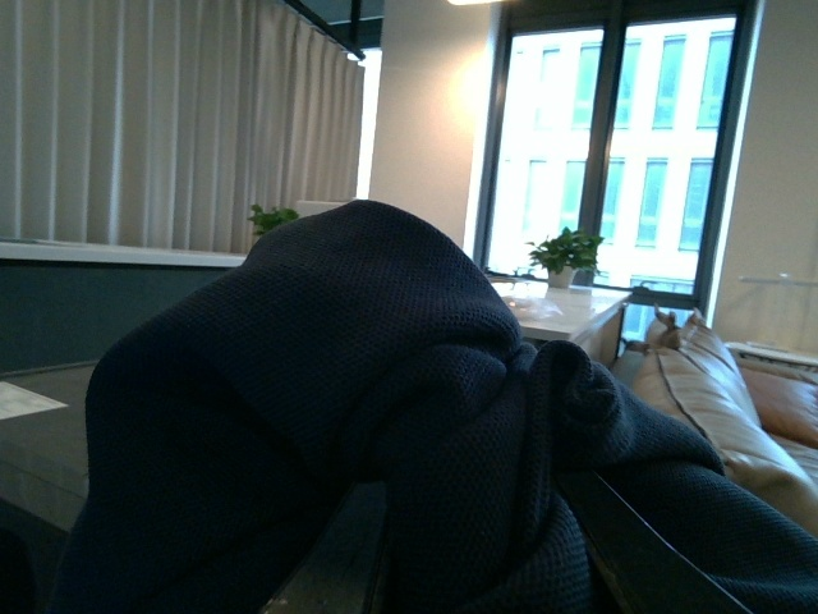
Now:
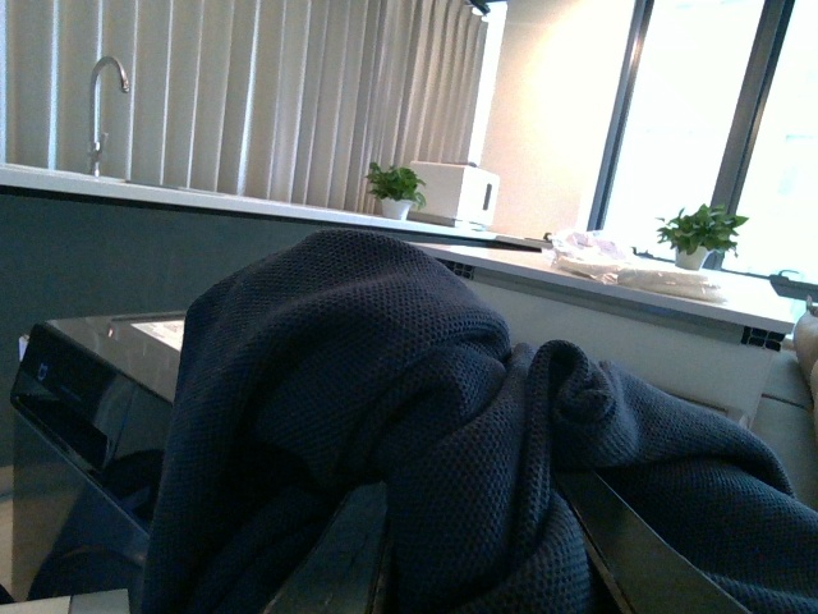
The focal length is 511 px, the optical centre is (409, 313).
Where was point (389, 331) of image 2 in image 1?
moved
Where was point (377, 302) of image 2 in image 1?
moved
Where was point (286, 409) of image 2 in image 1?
on the gripper
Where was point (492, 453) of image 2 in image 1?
on the gripper
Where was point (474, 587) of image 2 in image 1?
on the gripper
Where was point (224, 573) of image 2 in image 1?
on the gripper
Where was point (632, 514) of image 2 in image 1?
on the gripper
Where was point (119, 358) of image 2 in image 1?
out of view
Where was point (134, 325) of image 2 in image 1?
out of view
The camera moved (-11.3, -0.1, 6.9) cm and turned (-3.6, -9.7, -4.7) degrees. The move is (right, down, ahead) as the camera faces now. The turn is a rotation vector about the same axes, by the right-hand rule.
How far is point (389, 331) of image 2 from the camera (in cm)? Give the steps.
In image 1: it moved, so can't triangulate
Estimated depth ≈ 7.7 cm
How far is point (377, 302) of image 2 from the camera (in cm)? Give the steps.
In image 1: it moved, so can't triangulate
Estimated depth ≈ 8.0 cm
